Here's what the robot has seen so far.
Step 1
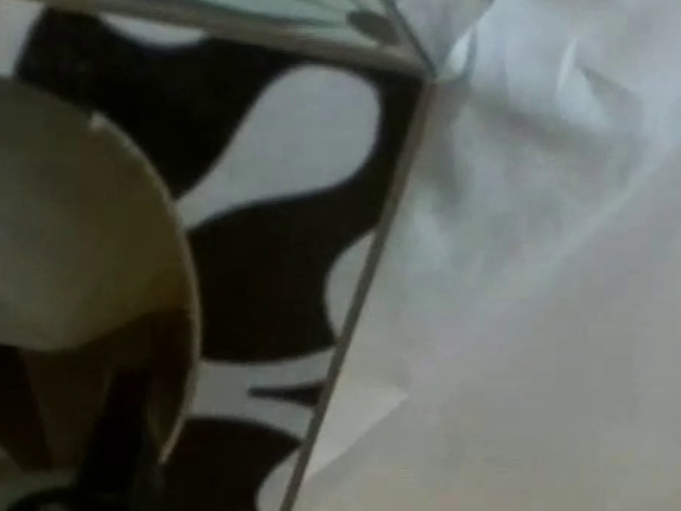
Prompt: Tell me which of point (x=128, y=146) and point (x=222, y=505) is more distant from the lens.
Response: Point (x=222, y=505)

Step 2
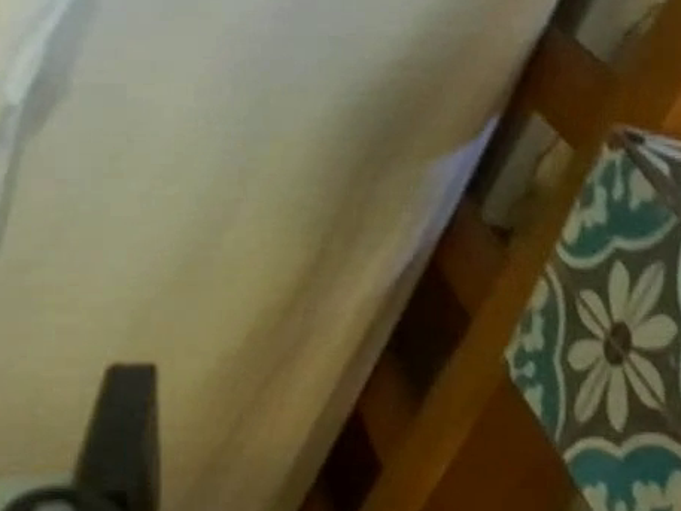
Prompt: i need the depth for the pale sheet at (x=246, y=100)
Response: Roughly 18.8 in

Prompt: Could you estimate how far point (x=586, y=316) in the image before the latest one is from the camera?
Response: Roughly 11.1 in

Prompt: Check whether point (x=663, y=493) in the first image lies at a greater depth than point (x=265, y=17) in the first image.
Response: Yes

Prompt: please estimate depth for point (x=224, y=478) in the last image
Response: Roughly 23.3 in

